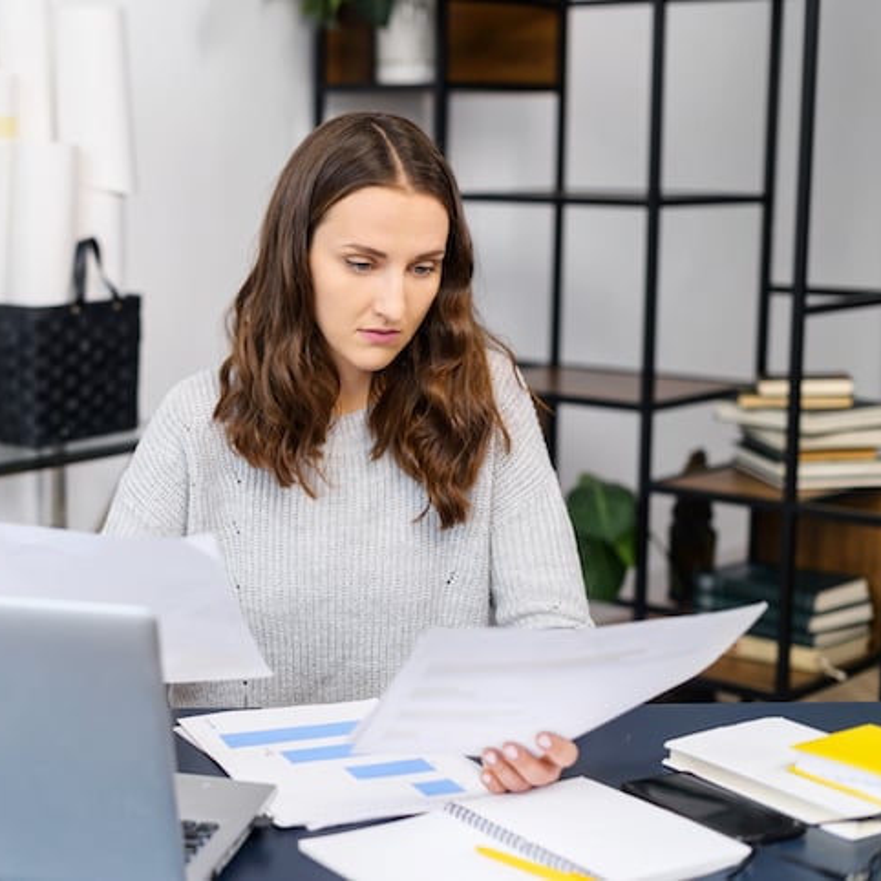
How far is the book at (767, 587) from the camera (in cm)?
320.1
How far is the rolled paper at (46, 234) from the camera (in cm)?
251.2
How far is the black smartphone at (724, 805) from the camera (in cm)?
132.4
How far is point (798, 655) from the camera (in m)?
3.150
